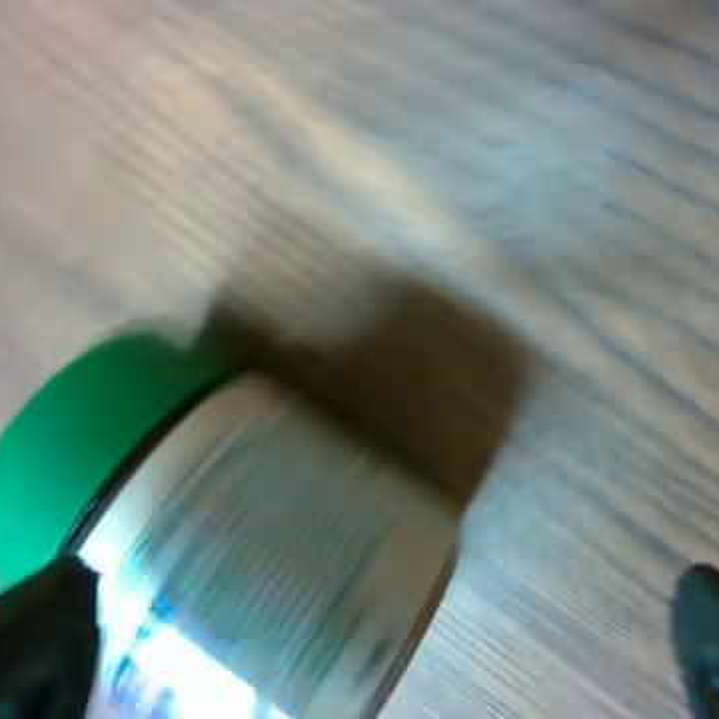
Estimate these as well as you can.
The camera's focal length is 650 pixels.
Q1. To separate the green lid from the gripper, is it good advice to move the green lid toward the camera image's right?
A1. no

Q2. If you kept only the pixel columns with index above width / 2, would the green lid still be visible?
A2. no

